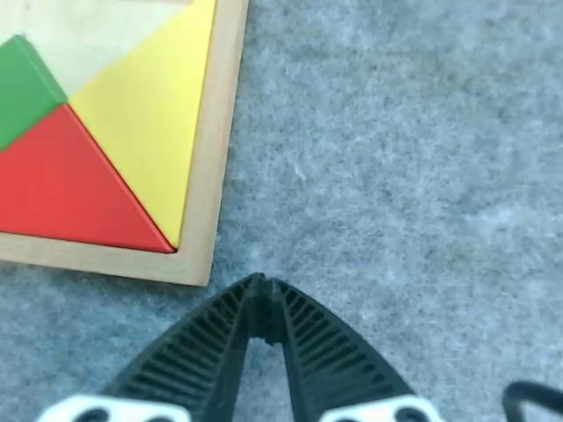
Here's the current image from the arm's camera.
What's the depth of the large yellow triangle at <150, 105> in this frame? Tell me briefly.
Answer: Maybe 139 millimetres.
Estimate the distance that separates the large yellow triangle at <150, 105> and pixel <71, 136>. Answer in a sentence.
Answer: They're about 30 millimetres apart.
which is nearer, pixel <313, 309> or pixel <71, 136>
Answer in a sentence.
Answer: The closer one is pixel <313, 309>.
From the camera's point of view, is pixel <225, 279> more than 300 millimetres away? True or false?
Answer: False.
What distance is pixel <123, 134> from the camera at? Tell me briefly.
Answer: About 138 millimetres from the camera.
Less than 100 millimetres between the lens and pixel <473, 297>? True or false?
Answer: False.
